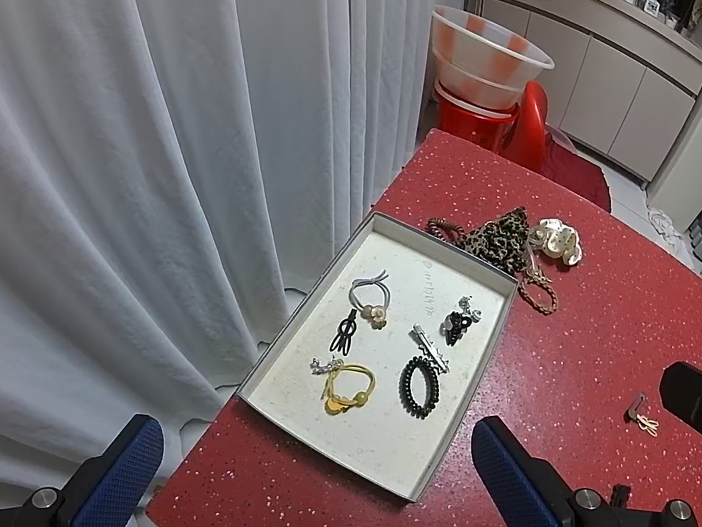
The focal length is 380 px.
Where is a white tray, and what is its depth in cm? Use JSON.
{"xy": [392, 448], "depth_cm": 36.3}
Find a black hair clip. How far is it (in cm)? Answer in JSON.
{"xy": [344, 332], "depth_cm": 42.9}
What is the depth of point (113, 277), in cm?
40.8
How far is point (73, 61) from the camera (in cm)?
24.1
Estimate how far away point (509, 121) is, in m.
1.099
